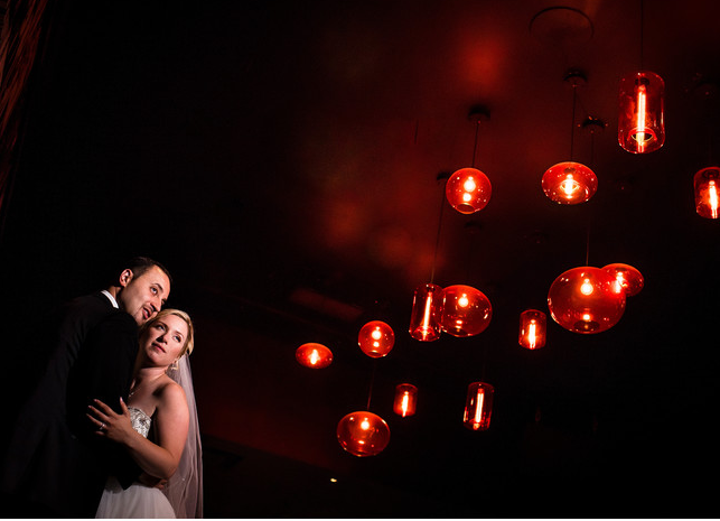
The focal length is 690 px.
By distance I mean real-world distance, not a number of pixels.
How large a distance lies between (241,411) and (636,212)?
3252 millimetres

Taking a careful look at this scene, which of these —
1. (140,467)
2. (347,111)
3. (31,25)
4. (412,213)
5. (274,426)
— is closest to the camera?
(140,467)

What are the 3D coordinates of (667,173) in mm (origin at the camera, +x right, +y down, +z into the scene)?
(1569, -445, 3447)

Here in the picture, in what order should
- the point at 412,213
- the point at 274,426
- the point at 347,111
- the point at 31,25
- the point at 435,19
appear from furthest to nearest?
the point at 274,426 → the point at 412,213 → the point at 347,111 → the point at 435,19 → the point at 31,25

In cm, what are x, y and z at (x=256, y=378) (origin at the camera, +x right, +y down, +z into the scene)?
(-80, 92, 547)

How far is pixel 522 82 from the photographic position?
3.05m

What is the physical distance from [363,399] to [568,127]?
10.8ft

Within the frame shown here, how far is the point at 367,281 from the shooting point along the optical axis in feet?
16.0

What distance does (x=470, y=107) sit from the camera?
3235 millimetres

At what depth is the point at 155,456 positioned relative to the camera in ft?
4.83

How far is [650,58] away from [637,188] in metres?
0.92

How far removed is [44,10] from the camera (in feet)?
7.97

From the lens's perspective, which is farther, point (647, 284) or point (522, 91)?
point (647, 284)

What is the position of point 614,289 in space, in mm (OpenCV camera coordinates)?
(960, 110, 2573)

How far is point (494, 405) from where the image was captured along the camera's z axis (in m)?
6.05

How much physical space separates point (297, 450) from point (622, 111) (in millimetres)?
4013

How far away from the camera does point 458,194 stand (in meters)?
2.95

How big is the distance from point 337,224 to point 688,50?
2219 mm

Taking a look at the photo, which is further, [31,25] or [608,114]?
[608,114]

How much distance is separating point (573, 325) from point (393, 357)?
3.25 meters

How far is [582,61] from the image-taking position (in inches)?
114

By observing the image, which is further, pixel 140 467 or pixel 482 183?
pixel 482 183

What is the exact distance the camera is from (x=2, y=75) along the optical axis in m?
2.14
